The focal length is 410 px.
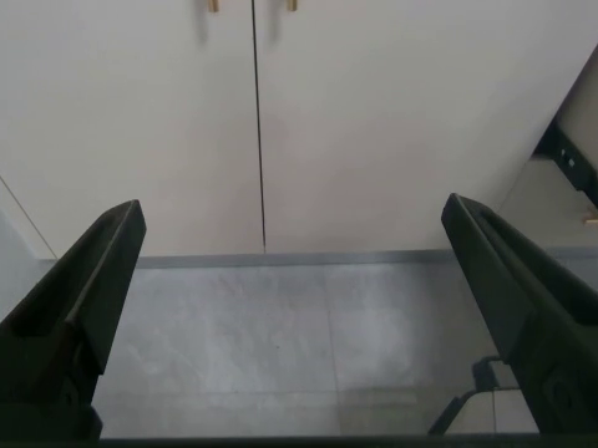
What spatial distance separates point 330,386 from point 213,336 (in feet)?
0.808

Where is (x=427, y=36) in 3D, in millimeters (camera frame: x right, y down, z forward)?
(149, -219, 484)

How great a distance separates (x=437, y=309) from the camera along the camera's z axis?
86.2 cm

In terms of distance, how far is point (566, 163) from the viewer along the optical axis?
1.972 ft

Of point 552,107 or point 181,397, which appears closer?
point 552,107

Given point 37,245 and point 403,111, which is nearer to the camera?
point 403,111

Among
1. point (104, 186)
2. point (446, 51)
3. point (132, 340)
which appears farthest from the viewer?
point (132, 340)

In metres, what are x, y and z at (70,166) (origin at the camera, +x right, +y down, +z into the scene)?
(-0.346, -0.088, 0.584)

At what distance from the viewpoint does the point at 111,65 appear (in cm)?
47.3

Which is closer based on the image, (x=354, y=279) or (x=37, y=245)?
(x=37, y=245)

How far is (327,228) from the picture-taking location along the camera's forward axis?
0.742 metres

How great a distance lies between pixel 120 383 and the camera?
72.1 cm

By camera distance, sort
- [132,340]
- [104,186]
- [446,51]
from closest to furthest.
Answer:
[446,51]
[104,186]
[132,340]

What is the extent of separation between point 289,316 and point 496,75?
0.557 metres

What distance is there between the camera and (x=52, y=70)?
0.470 meters

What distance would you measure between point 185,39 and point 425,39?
28.0 cm

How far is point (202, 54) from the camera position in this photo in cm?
47.4

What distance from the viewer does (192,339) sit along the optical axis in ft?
2.594

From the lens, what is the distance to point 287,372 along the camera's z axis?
29.92 inches

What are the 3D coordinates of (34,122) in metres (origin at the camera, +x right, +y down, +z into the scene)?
(-0.362, -0.139, 0.522)

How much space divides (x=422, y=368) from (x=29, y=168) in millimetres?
764

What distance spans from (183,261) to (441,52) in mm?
643

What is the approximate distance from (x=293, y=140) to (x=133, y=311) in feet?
1.690
